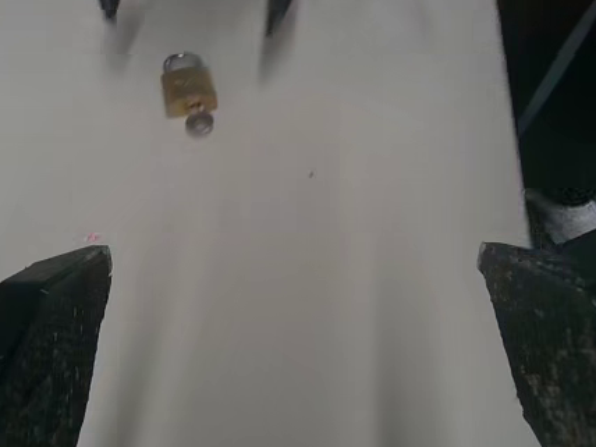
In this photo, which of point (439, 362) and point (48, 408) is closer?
point (48, 408)

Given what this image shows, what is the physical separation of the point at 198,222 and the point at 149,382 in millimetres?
65

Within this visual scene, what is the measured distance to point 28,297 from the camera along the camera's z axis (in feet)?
0.231

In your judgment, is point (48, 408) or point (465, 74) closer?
point (48, 408)

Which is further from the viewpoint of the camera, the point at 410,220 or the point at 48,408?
the point at 410,220

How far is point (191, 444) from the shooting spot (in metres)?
0.163

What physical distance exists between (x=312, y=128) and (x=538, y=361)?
0.562 ft

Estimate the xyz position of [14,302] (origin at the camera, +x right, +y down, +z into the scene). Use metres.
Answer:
(-0.037, 0.011, 0.070)

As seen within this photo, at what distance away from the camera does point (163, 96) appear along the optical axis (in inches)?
10.05

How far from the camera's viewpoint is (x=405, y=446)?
16.6cm

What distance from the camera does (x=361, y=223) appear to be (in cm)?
21.4

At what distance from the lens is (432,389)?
176 millimetres

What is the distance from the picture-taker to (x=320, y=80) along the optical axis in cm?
26.2

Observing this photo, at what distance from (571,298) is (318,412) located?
4.28 inches

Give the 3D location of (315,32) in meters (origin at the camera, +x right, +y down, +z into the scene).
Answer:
(0.008, -0.098, 0.285)

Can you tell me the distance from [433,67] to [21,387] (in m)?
0.248

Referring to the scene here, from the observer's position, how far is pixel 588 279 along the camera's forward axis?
0.256 ft

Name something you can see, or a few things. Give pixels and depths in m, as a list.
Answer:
- padlock (190, 91): 0.241 m
